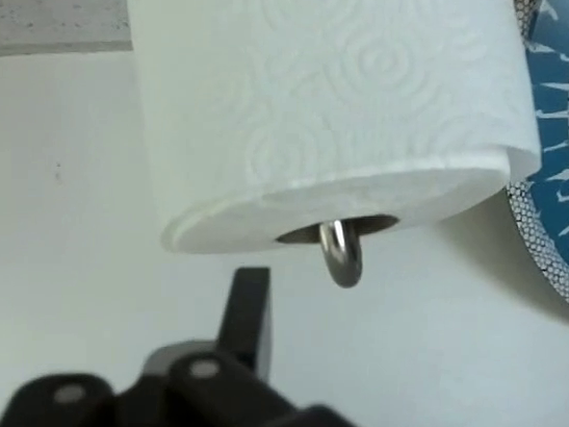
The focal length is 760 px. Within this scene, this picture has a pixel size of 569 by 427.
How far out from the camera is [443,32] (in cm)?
20.3

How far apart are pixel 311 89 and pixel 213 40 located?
0.093 ft

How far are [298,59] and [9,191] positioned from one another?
0.357 metres

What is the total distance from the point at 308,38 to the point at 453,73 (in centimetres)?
4.0

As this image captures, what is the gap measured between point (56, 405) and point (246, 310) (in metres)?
0.040

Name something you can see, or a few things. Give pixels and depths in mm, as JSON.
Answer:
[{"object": "roll", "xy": [322, 28], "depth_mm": 197}]

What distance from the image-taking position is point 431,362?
1.808ft

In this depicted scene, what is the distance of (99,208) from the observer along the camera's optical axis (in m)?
0.513

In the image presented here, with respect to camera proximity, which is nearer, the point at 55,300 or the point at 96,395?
the point at 96,395

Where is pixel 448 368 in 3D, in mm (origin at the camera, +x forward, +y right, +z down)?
(554, 121, 113)

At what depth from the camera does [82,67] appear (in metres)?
0.513

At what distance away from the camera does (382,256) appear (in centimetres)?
54.3

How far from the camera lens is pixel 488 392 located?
1.840 ft

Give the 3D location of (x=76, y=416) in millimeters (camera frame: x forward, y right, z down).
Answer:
(104, -28, 27)

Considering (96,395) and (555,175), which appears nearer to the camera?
(96,395)

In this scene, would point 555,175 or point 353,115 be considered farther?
point 555,175

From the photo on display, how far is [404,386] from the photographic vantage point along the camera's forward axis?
546mm

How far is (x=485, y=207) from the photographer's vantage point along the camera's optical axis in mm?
557
